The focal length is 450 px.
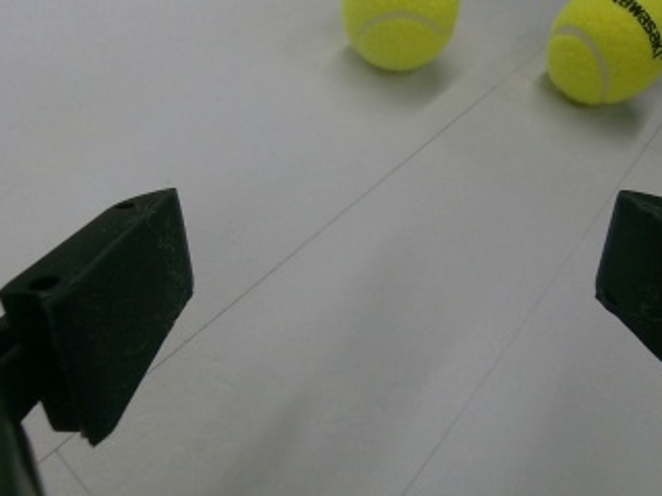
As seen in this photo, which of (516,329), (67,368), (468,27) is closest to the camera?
(67,368)

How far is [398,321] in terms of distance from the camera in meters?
0.18

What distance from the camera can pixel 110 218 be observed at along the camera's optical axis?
0.270 ft

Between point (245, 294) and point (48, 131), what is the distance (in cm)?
13.2

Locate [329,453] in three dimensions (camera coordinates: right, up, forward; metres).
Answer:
(0.000, -0.068, 0.149)

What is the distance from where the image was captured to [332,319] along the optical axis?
17.6cm

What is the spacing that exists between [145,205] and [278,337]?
0.10 metres

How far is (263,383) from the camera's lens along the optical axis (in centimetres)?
16.1

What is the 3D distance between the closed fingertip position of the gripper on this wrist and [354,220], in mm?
98

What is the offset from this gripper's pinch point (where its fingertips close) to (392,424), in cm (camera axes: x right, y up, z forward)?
(0.8, -6.6, 4.8)

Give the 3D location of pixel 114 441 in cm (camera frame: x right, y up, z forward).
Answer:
(-6.8, -6.2, 14.7)

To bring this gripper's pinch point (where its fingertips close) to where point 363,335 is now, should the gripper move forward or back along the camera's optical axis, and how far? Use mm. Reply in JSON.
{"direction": "forward", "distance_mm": 66}

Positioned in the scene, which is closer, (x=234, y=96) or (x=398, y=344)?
(x=398, y=344)

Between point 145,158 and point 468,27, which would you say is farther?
point 468,27

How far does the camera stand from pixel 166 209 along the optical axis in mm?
88

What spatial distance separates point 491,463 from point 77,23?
12.50 inches

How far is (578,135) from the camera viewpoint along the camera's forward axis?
25.1 cm

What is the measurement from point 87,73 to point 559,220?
10.18 inches

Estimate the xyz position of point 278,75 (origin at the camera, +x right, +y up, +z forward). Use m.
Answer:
(-0.030, 0.099, 0.261)

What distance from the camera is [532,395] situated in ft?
0.54

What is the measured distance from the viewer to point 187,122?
0.766ft

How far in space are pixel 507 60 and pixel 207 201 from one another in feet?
0.71

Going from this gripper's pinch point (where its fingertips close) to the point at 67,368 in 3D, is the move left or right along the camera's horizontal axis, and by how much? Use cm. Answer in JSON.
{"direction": "left", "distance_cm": 4.9}

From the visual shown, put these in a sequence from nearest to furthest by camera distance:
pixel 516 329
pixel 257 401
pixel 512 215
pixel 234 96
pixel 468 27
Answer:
pixel 257 401 → pixel 516 329 → pixel 512 215 → pixel 234 96 → pixel 468 27

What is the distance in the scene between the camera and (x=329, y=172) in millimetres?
221

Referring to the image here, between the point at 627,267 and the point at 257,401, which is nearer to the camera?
the point at 627,267

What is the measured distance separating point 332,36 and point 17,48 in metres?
0.18
